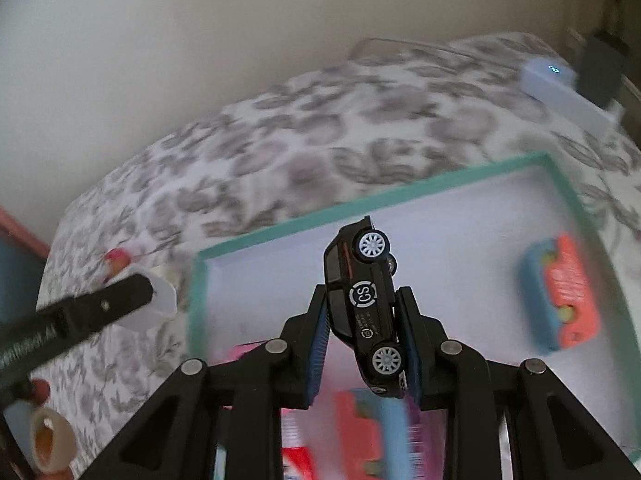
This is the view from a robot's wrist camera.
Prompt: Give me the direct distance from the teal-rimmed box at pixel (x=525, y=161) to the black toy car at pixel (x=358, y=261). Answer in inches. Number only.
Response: 5.9

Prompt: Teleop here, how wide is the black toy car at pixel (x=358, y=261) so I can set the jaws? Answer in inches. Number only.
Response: 1.0

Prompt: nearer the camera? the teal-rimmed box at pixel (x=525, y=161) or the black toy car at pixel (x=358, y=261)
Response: black toy car

